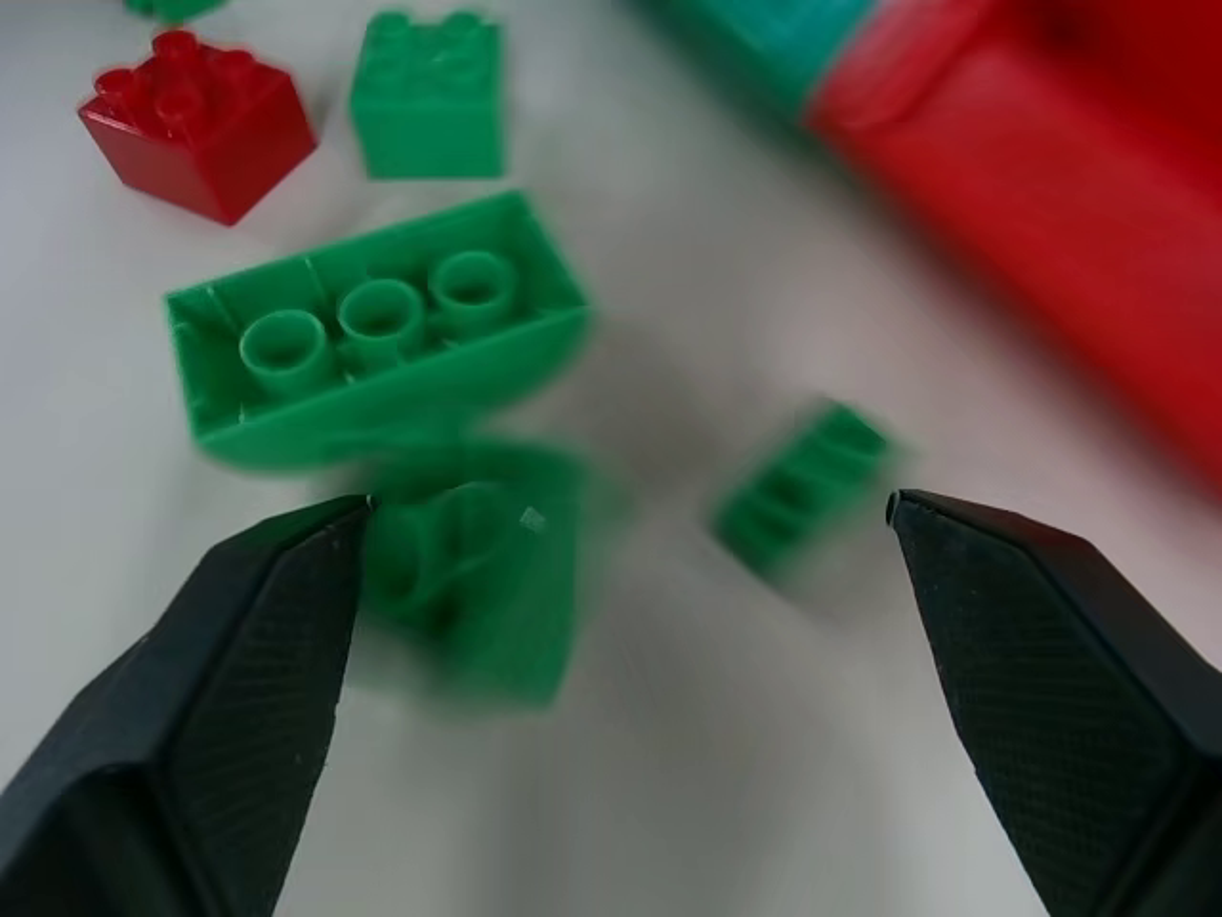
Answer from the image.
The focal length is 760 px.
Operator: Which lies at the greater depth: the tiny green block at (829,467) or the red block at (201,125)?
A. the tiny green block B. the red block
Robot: B. the red block
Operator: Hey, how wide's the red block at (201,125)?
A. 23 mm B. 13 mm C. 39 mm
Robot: C. 39 mm
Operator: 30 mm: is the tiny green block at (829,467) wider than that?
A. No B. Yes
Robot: A. No
